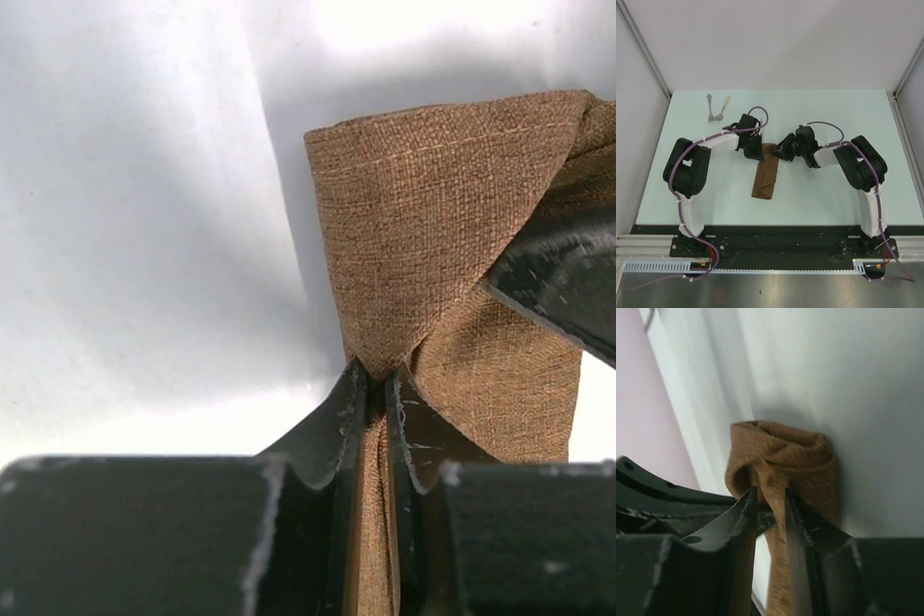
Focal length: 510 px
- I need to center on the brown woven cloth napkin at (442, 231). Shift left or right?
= right
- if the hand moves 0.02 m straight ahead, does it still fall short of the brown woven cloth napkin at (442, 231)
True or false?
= False
